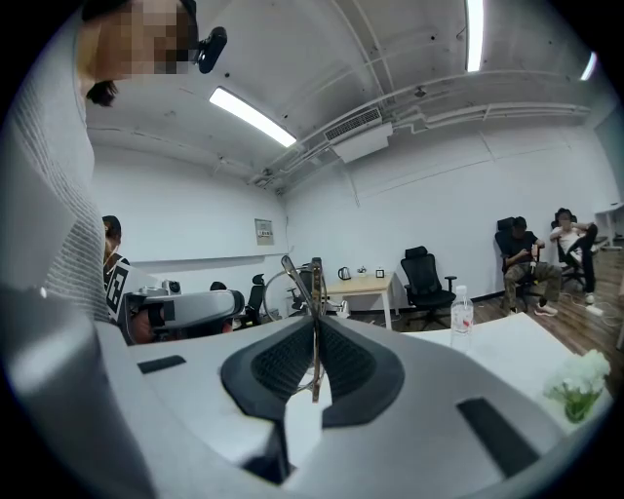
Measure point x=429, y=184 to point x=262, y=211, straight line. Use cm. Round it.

Approximately 325 cm

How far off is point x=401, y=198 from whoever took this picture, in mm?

Approximately 2199 mm

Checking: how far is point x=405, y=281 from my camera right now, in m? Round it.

Approximately 2.16 m

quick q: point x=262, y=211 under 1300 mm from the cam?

No

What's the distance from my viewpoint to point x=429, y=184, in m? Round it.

Approximately 1.94 m

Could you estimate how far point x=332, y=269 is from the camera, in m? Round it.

Approximately 2.89 m

